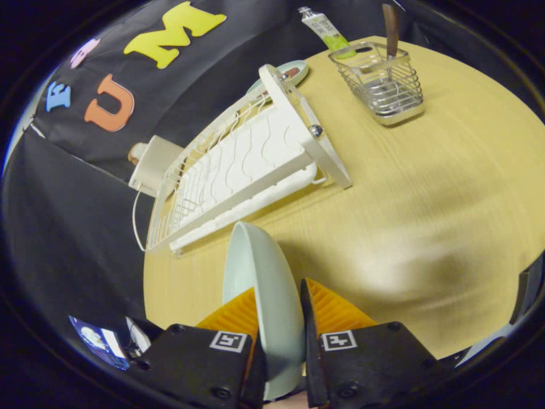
Measured from the camera, the pale green plate at (261,291) is 0.093 meters away.
The image puts point (180,120) at a depth of 0.696 meters.
Out of the wooden table at (438,183) and point (269,265), closest to the camera is point (269,265).
Point (419,107) appears at a camera distance of 0.154 meters.
The distance from the camera to point (332,318) is 0.082 meters.
